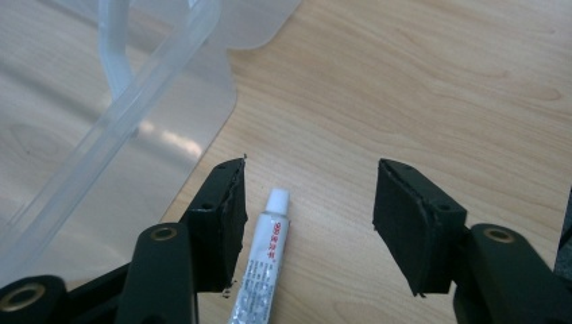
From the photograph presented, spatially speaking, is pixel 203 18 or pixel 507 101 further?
pixel 507 101

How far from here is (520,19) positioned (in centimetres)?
26.2

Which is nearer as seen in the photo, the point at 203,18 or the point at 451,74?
the point at 203,18

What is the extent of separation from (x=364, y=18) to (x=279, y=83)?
0.10 meters

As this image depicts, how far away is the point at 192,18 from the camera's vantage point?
137 mm

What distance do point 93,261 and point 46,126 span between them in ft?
0.38

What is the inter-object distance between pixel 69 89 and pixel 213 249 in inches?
9.62

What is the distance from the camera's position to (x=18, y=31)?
10.23 inches

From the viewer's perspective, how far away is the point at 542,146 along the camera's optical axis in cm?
22.1

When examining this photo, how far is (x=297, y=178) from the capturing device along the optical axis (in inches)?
8.45

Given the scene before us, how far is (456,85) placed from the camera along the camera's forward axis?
24.0cm

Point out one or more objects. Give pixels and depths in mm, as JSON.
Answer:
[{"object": "tube", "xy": [263, 269], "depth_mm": 179}]

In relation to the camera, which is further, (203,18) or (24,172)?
(24,172)

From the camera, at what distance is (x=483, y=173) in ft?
0.70

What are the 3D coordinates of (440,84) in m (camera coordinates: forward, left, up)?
(0.240, -0.128, 0.064)

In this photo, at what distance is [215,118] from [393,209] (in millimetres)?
175

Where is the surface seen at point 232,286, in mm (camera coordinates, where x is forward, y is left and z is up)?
(190, 34, -81)

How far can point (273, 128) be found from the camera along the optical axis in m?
0.23
